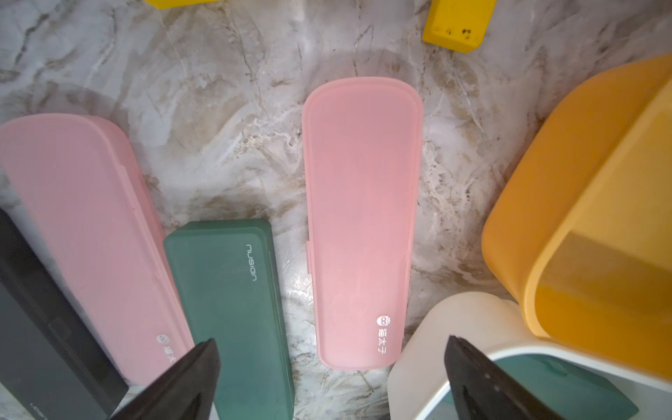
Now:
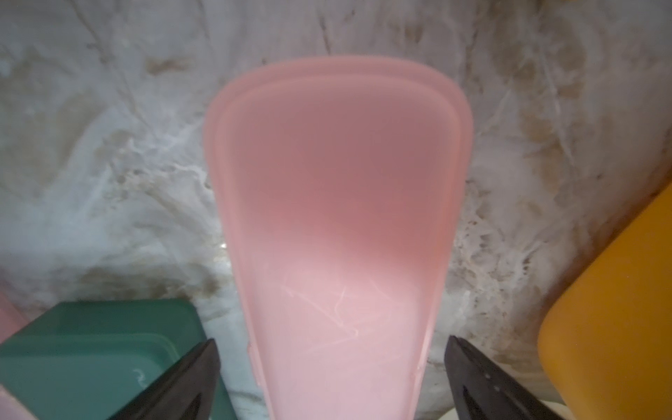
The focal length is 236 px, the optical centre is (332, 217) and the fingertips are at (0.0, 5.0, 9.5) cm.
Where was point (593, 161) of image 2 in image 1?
[493, 130]
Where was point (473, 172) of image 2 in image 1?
[430, 136]
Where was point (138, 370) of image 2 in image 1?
[249, 245]
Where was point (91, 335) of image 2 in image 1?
[220, 229]
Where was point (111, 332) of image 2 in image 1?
[231, 228]
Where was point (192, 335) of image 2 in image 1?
[270, 240]
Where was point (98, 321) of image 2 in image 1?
[219, 226]
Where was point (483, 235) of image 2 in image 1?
[440, 174]
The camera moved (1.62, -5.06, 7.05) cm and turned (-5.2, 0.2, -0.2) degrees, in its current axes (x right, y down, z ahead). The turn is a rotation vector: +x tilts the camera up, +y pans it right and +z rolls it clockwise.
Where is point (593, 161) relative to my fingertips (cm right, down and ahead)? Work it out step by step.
Same point in image 1: (493, 130)
Lens distortion: small
With the camera's turn undone = (493, 130) rotated by (5.2, -0.2, 0.2) degrees = (498, 106)
Disparity in x = 498 - 593 = -95 px
Pixels from centre = 498 - 332 = 166 px
Depth = (focal length * move right - pixels from centre * move ahead) / disparity = (236 * 1.62 - 166 * 7.05) / (-95) = (382.32 - 1170.3) / (-95) = -787.98 / (-95) = 8.3 cm
Right of the camera = (x - centre x) * depth / focal length = (593 - 332) * 8.3 / 236 = 9.2 cm
Down from the camera = (y - centre y) * depth / focal length = (161 - 217) * 8.3 / 236 = -2.0 cm
From the fingertips = (right, down, depth) - fingertips = (9.2, -2.0, 8.3) - (0.0, 5.0, 9.5) = (9.2, -7.0, -1.2) cm
Would the fingertips close on that exact spot? no
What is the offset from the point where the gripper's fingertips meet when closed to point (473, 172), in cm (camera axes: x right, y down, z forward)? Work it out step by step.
Same point in image 1: (430, 136)
Lens distortion: small, but non-square pixels can throw off triangulation
Estimated depth: about 8.4 cm
Right of the camera = (x - centre x) * depth / focal length = (473 - 332) * 8.4 / 236 = 5.0 cm
Down from the camera = (y - centre y) * depth / focal length = (172 - 217) * 8.4 / 236 = -1.6 cm
From the fingertips = (right, down, depth) - fingertips = (5.0, -1.6, 8.4) - (0.0, 5.0, 9.5) = (5.0, -6.6, -1.1) cm
Would the fingertips close on that exact spot? no
